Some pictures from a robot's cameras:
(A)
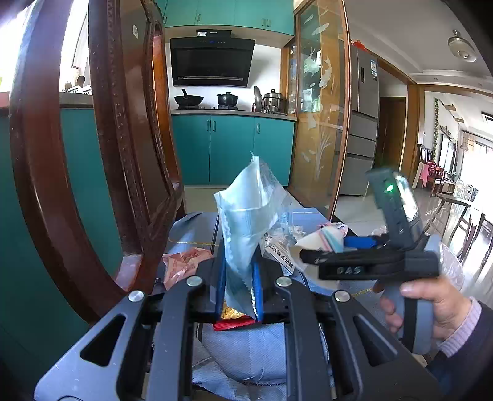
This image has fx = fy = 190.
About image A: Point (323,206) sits 1332mm from the camera.
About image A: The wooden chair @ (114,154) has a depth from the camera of 170mm.
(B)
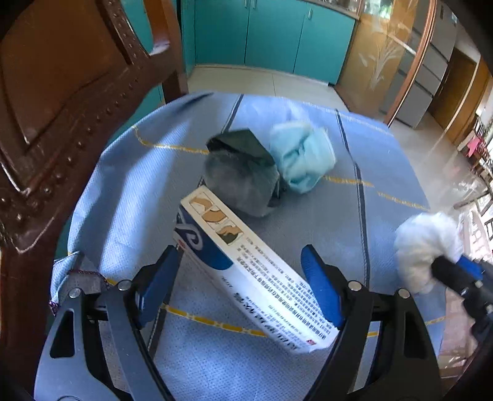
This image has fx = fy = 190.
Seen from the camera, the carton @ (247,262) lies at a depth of 105mm.
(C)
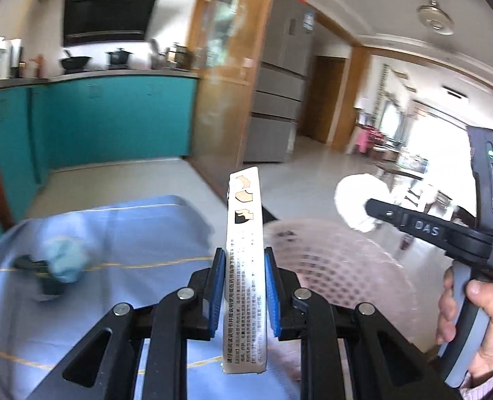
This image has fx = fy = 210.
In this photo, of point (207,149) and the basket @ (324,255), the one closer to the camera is the basket @ (324,255).
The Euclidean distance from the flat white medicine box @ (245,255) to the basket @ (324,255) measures 318mm.
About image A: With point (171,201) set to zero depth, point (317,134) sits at 1046mm.
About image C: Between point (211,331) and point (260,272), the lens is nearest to point (211,331).
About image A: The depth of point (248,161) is 1848mm.
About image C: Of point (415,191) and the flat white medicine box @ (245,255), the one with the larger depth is point (415,191).
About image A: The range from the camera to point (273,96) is 1943mm.
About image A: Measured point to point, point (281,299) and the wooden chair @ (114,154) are 203mm apart.
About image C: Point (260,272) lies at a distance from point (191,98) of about 1770mm.
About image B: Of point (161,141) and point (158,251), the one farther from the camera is point (161,141).
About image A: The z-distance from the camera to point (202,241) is 395mm.
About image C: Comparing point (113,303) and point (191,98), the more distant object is point (191,98).
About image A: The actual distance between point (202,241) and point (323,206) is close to 1179mm.
